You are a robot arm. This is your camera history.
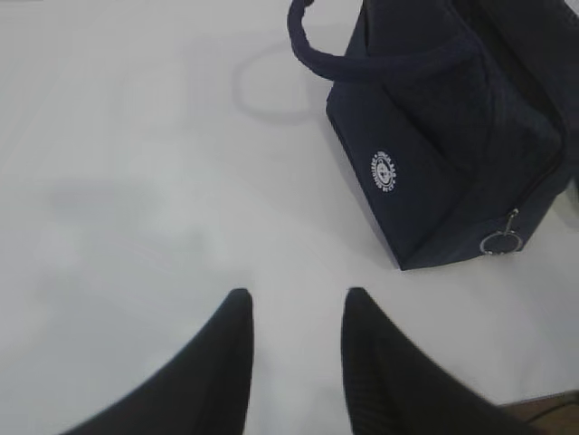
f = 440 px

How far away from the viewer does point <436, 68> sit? 292 mm
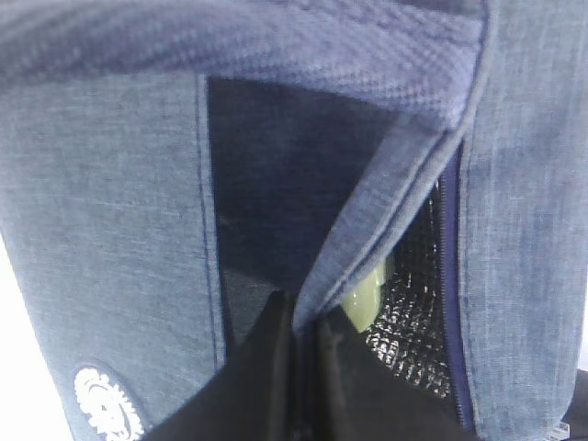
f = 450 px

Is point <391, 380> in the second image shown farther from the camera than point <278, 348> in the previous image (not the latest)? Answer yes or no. no
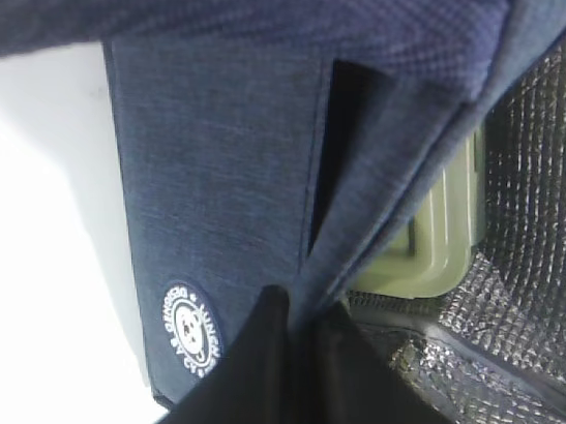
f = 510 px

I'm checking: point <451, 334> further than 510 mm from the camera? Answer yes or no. no
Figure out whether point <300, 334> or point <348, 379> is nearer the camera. point <348, 379>
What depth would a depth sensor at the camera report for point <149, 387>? 254 mm
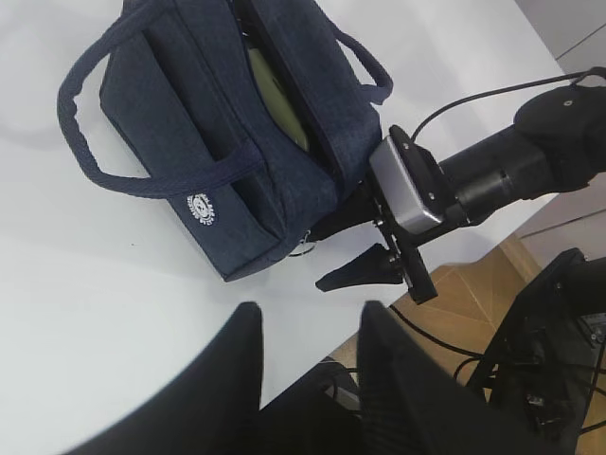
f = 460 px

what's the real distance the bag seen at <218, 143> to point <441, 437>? 271 mm
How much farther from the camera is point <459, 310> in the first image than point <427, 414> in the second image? 320 mm
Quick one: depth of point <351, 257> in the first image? 413 mm
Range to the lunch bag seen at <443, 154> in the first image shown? 321 mm
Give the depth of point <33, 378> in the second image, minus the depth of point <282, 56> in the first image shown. -290 mm
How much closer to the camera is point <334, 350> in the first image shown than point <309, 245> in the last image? 106 mm
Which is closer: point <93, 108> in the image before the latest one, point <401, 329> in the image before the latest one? point <93, 108> in the image before the latest one
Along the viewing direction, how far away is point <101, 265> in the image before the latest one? 223 mm
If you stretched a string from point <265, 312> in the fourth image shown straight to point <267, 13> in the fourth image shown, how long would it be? 258 mm
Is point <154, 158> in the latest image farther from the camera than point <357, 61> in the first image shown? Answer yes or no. yes
